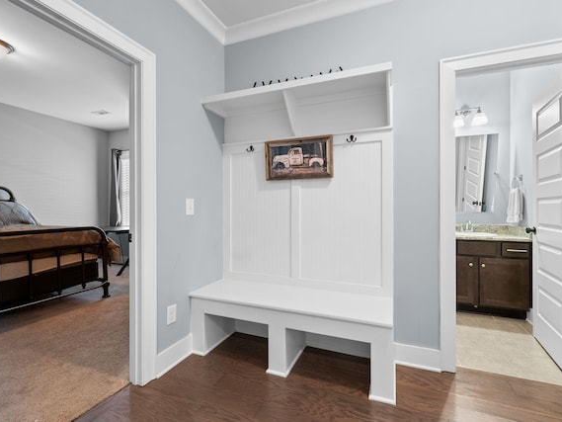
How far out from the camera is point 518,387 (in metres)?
1.73

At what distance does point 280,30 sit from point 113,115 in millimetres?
3815

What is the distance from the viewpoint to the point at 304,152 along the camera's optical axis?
7.29 ft

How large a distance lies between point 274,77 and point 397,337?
2.17 m

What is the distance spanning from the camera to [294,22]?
2287mm

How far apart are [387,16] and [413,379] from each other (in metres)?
2.41

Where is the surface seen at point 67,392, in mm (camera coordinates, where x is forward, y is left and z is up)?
(1756, 1248, -1065)

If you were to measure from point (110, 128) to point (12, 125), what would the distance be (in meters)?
1.50

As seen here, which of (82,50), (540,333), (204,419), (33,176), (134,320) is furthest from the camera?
(33,176)

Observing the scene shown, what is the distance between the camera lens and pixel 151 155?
6.01 ft

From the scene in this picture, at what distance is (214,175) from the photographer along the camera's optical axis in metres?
2.45

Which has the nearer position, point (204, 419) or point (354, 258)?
point (204, 419)

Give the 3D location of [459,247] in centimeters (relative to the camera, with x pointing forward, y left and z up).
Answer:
(296, -182, -37)

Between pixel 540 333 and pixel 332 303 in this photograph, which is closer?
pixel 332 303

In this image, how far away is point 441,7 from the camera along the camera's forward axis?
1894 mm

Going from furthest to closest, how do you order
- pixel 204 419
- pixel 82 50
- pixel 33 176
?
1. pixel 33 176
2. pixel 82 50
3. pixel 204 419

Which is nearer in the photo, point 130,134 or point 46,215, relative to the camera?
point 130,134

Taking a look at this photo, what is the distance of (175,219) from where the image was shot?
204cm

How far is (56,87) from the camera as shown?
383 cm

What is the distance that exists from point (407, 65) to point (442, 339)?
72.3 inches

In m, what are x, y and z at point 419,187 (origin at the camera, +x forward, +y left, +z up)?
(1.96, -0.93, 0.16)

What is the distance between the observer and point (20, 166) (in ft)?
15.3

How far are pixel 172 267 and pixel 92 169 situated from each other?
192 inches
